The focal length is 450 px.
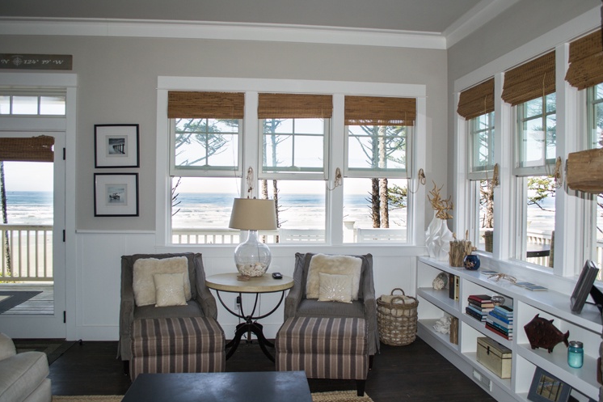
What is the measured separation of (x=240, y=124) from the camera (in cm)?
444

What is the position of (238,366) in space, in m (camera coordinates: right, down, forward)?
(-0.51, 1.34, 3.65)

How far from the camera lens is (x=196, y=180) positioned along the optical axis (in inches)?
176

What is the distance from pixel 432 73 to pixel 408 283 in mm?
2156

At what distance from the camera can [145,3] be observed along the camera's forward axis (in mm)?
3829

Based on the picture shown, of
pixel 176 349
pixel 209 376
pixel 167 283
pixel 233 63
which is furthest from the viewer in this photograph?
pixel 233 63

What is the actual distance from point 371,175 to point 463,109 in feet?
3.51

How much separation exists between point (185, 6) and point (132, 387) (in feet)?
10.0

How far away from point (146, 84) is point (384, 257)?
2876mm

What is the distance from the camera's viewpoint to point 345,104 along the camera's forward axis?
4.47m

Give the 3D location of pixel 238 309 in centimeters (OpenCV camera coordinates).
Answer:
(-60, 105, 435)

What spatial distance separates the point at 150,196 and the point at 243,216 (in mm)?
1147

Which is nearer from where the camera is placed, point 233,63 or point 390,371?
point 390,371

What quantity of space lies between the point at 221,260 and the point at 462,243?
2242 millimetres

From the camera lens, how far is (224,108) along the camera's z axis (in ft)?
14.3

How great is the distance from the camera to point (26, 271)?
4.39 m

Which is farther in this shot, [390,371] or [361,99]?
[361,99]

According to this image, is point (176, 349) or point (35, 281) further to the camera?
point (35, 281)

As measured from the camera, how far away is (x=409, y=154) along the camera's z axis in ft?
15.1

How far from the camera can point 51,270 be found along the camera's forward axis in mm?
4379

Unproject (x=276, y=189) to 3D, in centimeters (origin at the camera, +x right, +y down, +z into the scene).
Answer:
(-26, -12, 455)

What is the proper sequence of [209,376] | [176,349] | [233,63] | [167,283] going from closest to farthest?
[209,376] → [176,349] → [167,283] → [233,63]

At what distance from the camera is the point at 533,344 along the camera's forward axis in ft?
9.28
